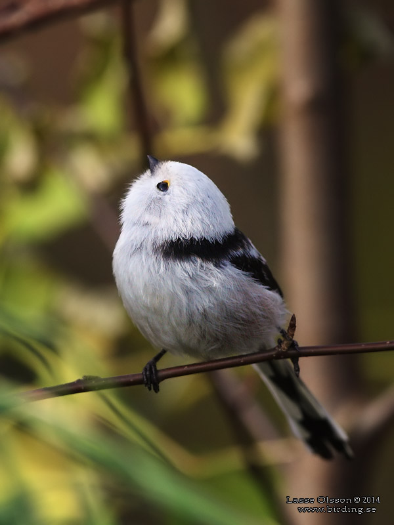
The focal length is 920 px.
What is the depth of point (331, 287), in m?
0.35
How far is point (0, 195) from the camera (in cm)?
39.2
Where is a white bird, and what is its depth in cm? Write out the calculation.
Pixel: (207, 289)
Edge pixels: (131, 184), (328, 457)
Apparent span = √((328 - 131)² + (457 - 184)²) = 337 px
Real span ≈ 10.0 cm
Distance from the camera = focal length × real span / apparent span = 920 × 10.0 / 337 = 27.3 cm
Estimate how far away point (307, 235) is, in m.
0.35
